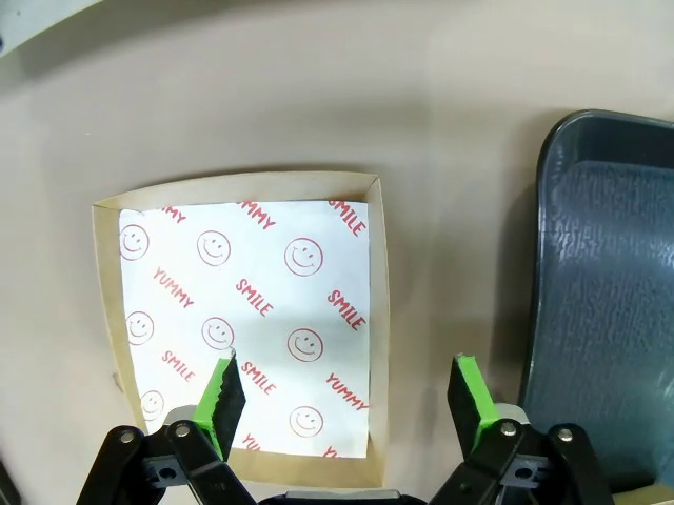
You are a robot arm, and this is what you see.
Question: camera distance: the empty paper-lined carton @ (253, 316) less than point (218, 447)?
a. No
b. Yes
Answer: a

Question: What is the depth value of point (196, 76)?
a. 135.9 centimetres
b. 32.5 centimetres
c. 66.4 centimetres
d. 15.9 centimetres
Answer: d

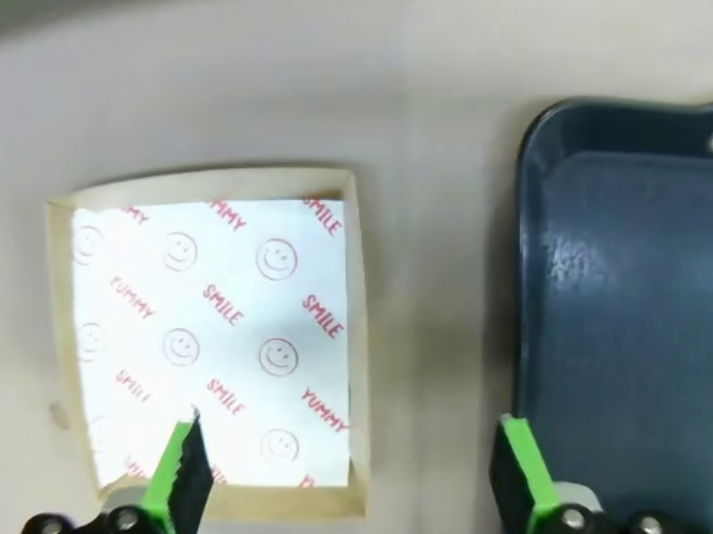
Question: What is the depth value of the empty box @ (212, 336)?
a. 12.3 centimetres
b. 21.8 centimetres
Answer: b

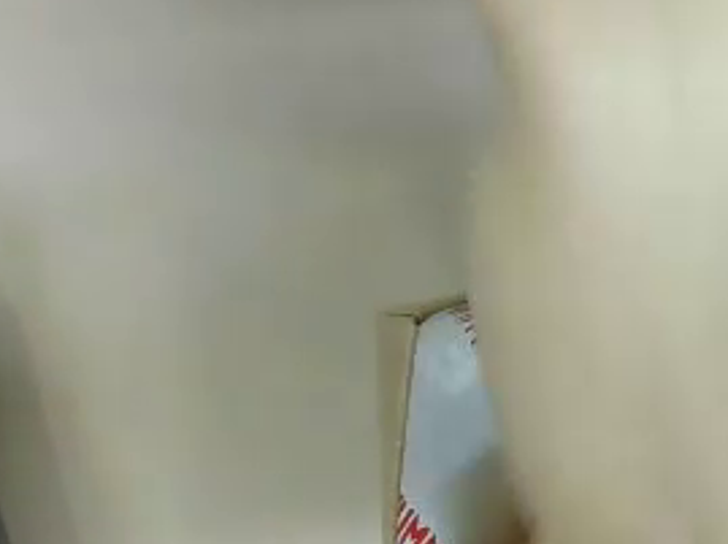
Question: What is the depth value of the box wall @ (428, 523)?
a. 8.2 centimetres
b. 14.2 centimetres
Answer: b

